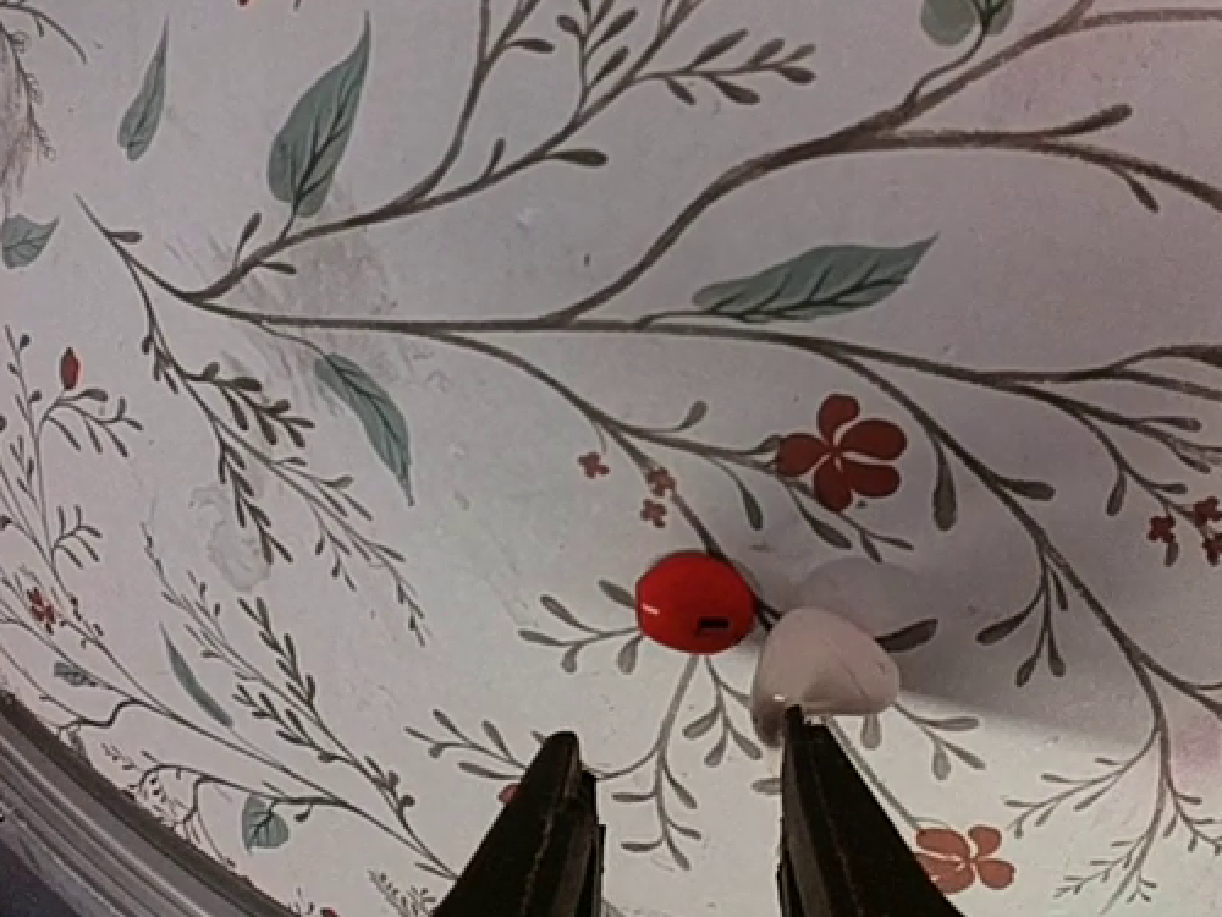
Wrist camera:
Q: Is the small red bead at (690, 597) wider than a width of 3 centimeters?
A: no
Q: Which way should someone move the small white earbud at (822, 666) so it appears centred left-to-right in the photo, with the camera unchanged?
A: left
Q: If the small white earbud at (822, 666) marks the destination, how far should the small red bead at (690, 597) travel left/right, up/down and forward/back as the camera sees it? No need to be exact.
A: 2 centimeters to the right, 1 centimeter down, 1 centimeter back
